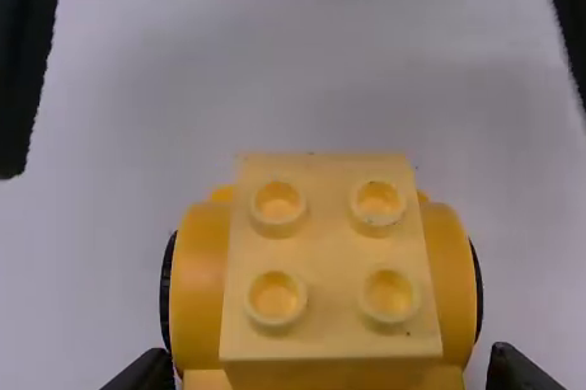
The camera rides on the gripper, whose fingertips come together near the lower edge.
1. Along the gripper's own up/down axis, how far is the pale studded block at 331,329 from the gripper's pointing line, in cm? Leave out the unit. Positive means down.
-2.3
